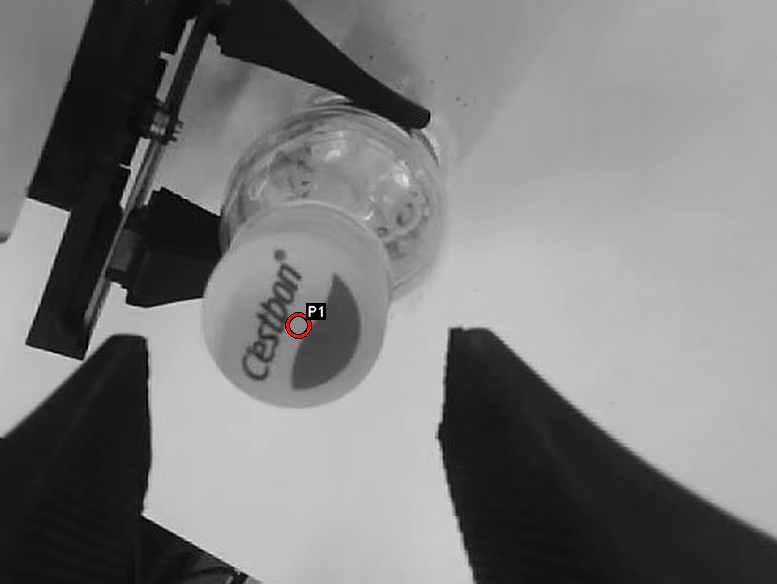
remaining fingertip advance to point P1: 1.1cm
